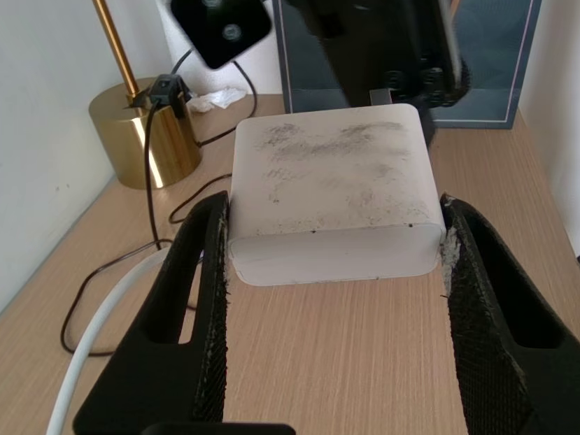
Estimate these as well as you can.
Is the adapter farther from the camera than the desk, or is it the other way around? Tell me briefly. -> That's the desk.
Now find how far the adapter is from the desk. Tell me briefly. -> Roughly 29.6 cm in a straight line.
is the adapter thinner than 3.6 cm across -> No.
